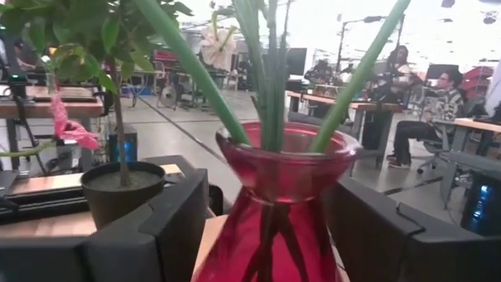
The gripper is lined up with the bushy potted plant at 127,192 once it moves 0.168 m to the left and 0.145 m down.
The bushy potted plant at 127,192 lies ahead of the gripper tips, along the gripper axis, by 0.220 m.
